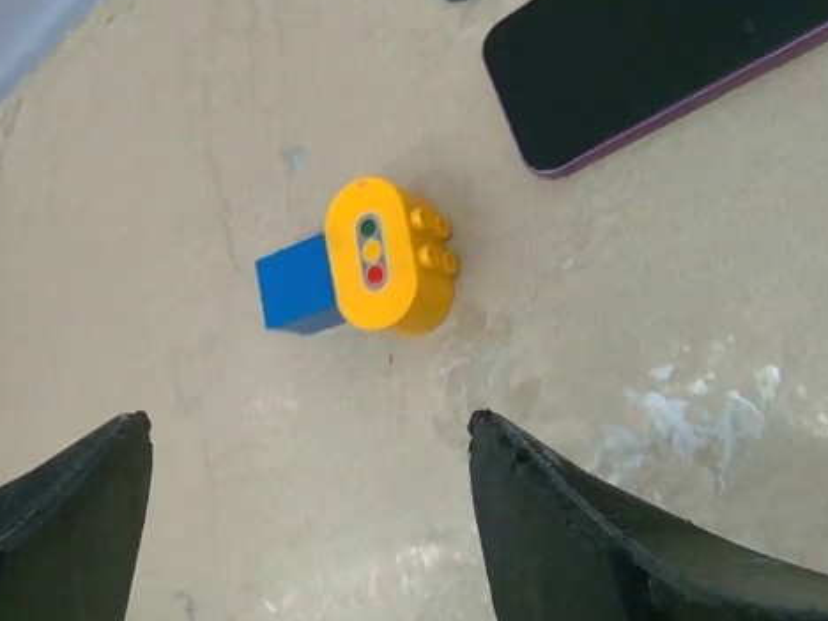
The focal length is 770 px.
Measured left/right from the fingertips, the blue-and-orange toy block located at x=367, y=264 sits 1 in right.
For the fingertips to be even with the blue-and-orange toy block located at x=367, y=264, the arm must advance 6 in.
